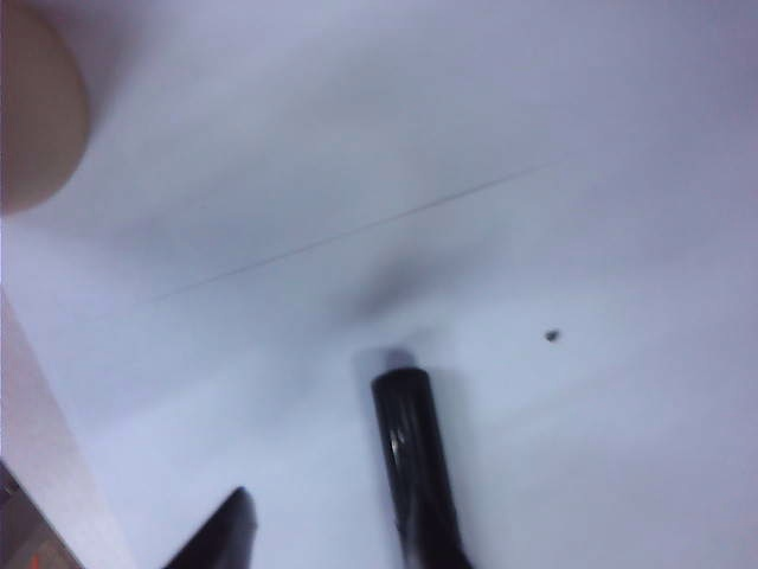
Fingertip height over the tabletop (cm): 5
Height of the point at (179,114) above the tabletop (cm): 0
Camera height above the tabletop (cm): 13
